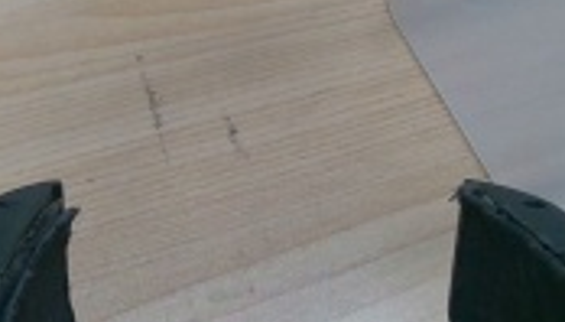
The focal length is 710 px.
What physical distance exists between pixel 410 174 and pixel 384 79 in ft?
0.11

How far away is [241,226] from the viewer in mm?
199

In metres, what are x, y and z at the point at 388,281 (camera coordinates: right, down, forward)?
(0.028, 0.032, 0.192)

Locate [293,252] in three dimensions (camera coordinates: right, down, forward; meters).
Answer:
(0.003, 0.025, 0.196)

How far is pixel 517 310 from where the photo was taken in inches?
3.52

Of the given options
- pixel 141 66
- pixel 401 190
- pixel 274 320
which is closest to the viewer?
pixel 274 320

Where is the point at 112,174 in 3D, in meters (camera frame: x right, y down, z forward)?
(-0.051, 0.004, 0.207)

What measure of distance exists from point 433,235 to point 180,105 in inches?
3.33

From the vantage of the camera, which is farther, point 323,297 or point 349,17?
point 349,17

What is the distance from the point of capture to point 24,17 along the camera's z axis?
237mm

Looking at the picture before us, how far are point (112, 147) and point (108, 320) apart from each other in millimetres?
54

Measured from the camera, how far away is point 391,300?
0.19 meters

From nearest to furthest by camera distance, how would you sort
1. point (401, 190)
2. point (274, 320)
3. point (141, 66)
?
point (274, 320) → point (401, 190) → point (141, 66)

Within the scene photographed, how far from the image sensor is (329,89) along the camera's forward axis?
8.79 inches

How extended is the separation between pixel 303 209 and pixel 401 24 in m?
0.07

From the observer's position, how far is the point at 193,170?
208 millimetres

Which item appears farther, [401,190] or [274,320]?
[401,190]

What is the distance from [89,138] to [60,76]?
0.088 feet

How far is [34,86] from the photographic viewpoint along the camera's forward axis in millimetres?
223

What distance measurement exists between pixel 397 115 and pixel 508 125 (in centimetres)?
3.6

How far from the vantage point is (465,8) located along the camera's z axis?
0.629ft

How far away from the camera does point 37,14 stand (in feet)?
0.78

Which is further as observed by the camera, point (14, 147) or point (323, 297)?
point (14, 147)
